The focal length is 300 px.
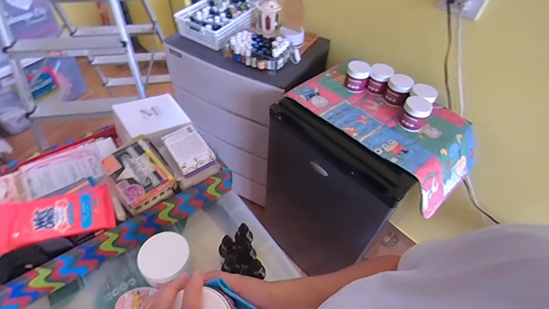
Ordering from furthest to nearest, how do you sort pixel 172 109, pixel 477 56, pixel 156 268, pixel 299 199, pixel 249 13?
pixel 299 199 > pixel 249 13 > pixel 477 56 > pixel 172 109 > pixel 156 268

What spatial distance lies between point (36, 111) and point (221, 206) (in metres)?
0.95

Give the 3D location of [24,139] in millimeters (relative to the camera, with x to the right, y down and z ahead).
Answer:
(-1430, -86, 1714)

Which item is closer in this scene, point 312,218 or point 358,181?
point 358,181

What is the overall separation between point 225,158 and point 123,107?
2.531 ft

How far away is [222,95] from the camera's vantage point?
1.18 meters

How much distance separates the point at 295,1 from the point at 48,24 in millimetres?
1658

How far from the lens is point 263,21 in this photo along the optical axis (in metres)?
1.18

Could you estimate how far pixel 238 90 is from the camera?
1113 millimetres

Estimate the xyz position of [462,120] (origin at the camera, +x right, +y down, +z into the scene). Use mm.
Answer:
(581, -104, 926)

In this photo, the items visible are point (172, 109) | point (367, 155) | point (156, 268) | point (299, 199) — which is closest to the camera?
point (156, 268)

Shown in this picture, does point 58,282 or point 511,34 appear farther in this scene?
point 511,34

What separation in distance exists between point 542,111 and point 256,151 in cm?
109.3

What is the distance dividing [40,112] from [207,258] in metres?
1.00

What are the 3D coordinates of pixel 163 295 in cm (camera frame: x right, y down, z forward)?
(-10.0, 12.8, 27.1)

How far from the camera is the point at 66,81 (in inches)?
82.04

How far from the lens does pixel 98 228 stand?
0.58 metres

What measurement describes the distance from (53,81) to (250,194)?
1558 mm

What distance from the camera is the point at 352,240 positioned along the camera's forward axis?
143.8cm

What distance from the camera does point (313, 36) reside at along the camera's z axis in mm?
1217

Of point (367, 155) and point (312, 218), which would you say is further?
point (312, 218)

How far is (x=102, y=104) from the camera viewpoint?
4.084 ft

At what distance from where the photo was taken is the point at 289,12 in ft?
3.76
